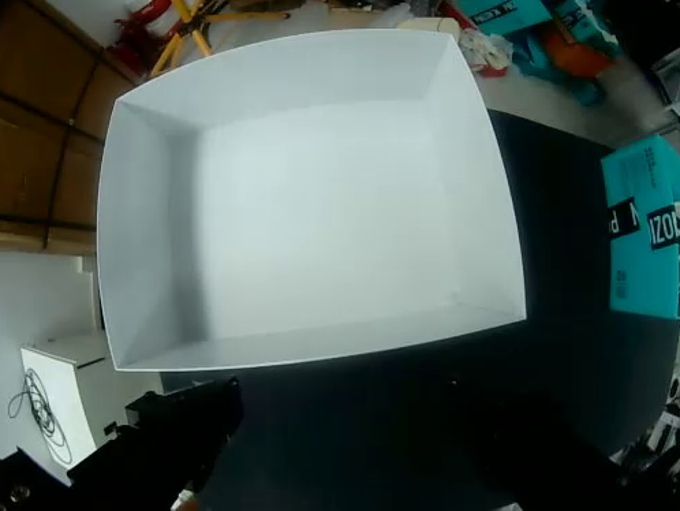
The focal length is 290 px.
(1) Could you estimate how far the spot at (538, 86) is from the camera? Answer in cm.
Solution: 42.2 cm.
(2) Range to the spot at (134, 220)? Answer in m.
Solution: 0.266 m.
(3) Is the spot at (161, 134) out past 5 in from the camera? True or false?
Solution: True.
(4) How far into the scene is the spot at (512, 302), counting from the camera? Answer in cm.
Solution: 21.6 cm.
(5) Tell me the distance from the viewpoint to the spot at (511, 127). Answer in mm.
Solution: 362 mm.
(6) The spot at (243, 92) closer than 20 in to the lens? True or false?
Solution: True.
